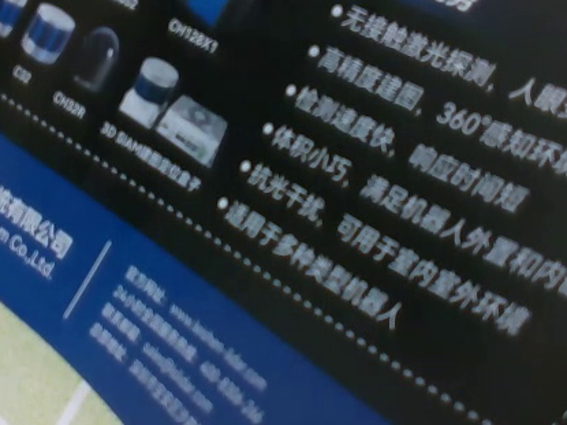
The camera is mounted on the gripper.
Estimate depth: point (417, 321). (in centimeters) 13.8 cm
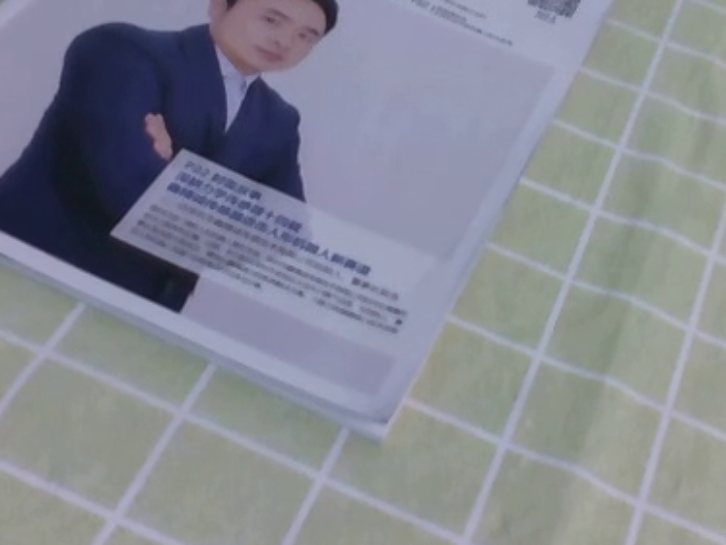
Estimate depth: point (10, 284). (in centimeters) 39.8 cm
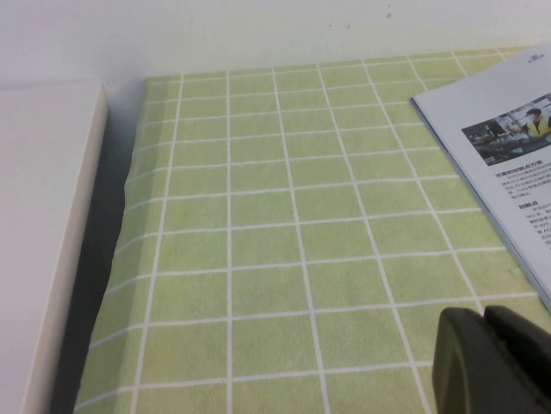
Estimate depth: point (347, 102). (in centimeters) 51.2 cm
